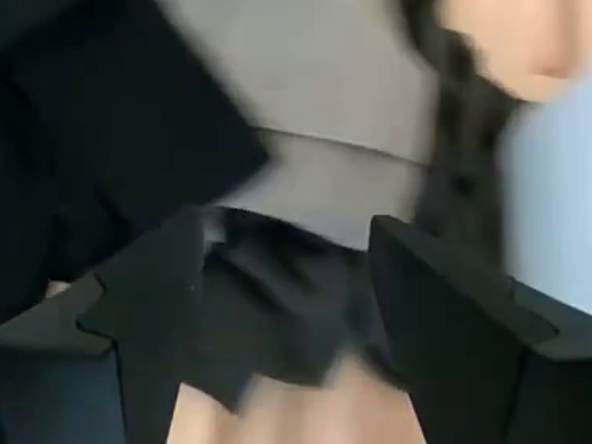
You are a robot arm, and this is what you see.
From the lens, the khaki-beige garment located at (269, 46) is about 19.4cm away.
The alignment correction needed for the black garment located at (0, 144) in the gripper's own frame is 13.8cm left and 3.5cm down.
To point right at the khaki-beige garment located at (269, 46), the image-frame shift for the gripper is up.
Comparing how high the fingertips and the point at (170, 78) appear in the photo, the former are lower.
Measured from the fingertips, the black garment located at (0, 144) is 22.1cm away.
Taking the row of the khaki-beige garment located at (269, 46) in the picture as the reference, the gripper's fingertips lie below it.
